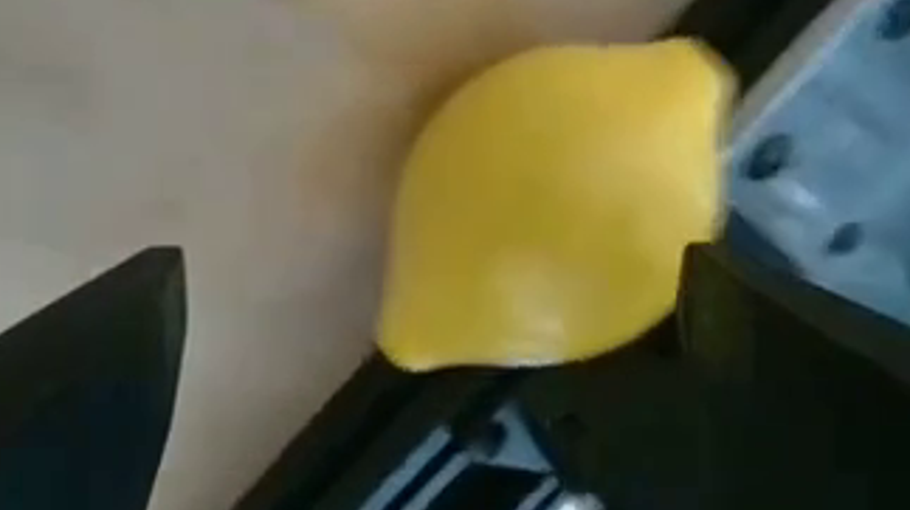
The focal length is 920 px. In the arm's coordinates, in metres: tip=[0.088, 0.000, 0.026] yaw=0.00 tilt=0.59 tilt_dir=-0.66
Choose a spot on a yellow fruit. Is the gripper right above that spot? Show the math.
Yellow fruit: pixel (559, 178)
Where the gripper would land: (295, 106)
Error right in the picture ≈ 0.027 m
Error up in the picture ≈ -0.002 m
Picture right, in the arm's axes = (cos(yaw), sin(yaw)) = (cos(0.00), sin(0.00)) = (1.000, 0.000)
Picture up, in the arm's axes = (-sin(yaw), cos(yaw)) = (0.000, 1.000)
Move = error right × picture right + error up × picture up = 0.027 × (1.000, 0.000) + (-0.002) × (0.000, 1.000) = (0.027, -0.002) m
Target = tip + move = (0.088, 0.000) + (0.027, -0.002) = (0.115, -0.002) m
Length of the move = √(0.027² + (-0.002)²) = 0.027 m
Lined up (within 0.02 m)? 0.027 ≥ 0.02, so no
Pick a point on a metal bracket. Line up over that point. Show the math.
Metal bracket: pixel (866, 164)
Where the gripper would land: (295, 106)
Error right in the picture ≈ 0.105 m
Error up in the picture ≈ -0.032 m
Picture right, in the arm's axes = (cos(yaw), sin(yaw)) = (cos(0.00), sin(0.00)) = (1.000, 0.000)
Picture up, in the arm's axes = (-sin(yaw), cos(yaw)) = (0.000, 1.000)
Move = error right × picture right + error up × picture up = 0.105 × (1.000, 0.000) + (-0.032) × (0.000, 1.000) = (0.105, -0.032) m
Target = tip + move = (0.088, 0.000) + (0.105, -0.032) = (0.193, -0.032) m
Length of the move = √(0.105² + (-0.032)²) = 0.110 m
Lined up already (within 0.02 m)? 0.110 ≥ 0.02, so no
